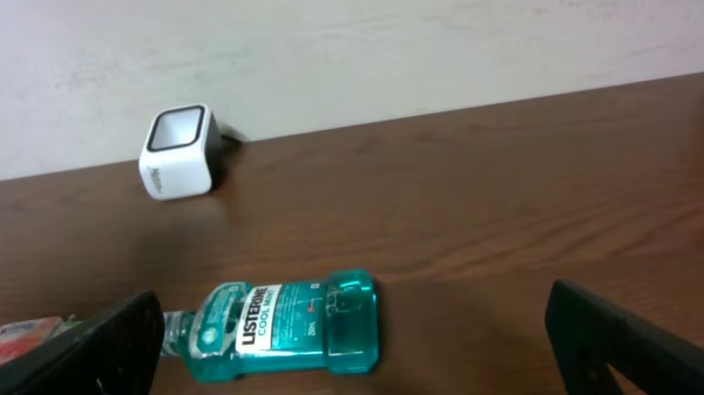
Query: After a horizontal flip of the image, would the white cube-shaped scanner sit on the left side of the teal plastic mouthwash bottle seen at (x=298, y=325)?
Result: No
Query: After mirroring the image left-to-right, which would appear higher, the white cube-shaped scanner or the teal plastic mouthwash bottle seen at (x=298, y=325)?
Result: The white cube-shaped scanner
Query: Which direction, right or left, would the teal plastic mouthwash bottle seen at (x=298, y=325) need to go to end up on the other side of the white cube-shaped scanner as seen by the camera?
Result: Left
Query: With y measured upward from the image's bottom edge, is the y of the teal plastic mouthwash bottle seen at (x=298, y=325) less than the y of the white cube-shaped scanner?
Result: Yes
